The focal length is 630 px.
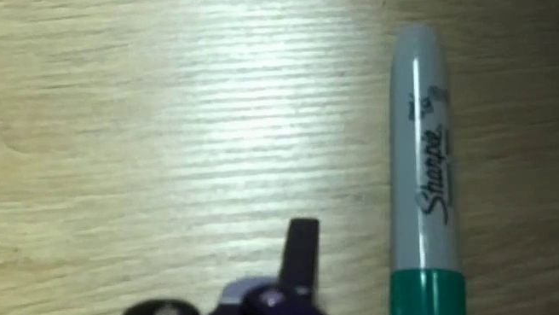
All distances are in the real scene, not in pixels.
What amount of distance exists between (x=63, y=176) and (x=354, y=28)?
0.113 m

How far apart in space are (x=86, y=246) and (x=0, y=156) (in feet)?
0.142

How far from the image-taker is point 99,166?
0.702 ft

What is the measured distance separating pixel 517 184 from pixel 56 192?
15.4 centimetres

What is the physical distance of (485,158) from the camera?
21.2 centimetres

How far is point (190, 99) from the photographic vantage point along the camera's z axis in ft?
0.728

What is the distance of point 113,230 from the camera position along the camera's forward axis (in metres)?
0.206

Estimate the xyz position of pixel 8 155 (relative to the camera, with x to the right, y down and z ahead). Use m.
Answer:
(-0.089, 0.000, 0.216)

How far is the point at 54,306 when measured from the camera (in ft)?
0.647

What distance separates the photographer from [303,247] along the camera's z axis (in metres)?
0.140

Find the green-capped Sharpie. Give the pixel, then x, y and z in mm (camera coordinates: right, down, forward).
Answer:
(424, 212), at (46, 17, 193)

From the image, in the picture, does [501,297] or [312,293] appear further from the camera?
[501,297]

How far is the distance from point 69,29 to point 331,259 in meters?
0.124

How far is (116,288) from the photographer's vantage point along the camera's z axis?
0.653ft

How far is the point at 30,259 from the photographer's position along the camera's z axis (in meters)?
0.203

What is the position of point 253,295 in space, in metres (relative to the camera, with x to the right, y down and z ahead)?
(-0.005, 0.026, 0.118)

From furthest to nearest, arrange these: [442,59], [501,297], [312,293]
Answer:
1. [442,59]
2. [501,297]
3. [312,293]

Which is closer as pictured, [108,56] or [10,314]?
[10,314]
